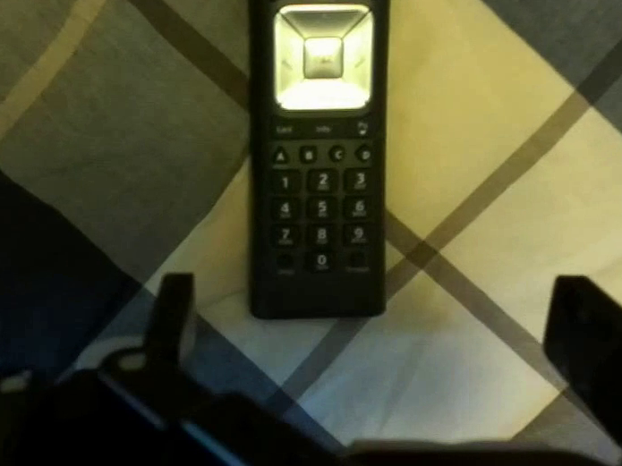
The estimated depth of the black remote at (319, 212) from the camera is 24 cm.
Looking through the camera, the surface at (526, 25) is about 24 cm away.
Seen from the camera, the surface at (79, 221) lies at a depth of 23 cm.
